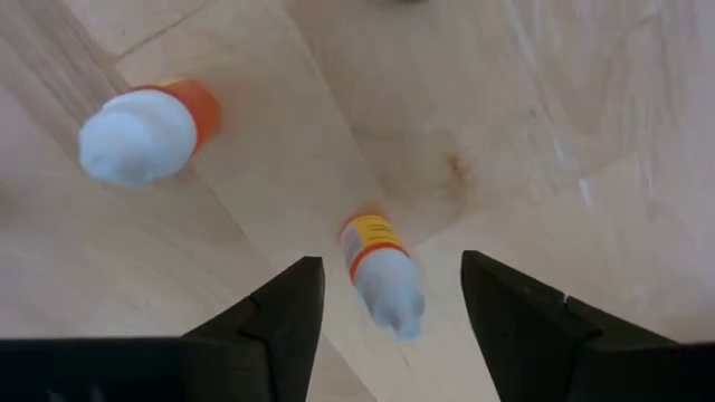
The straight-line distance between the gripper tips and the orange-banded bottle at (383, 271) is 1.4 cm.
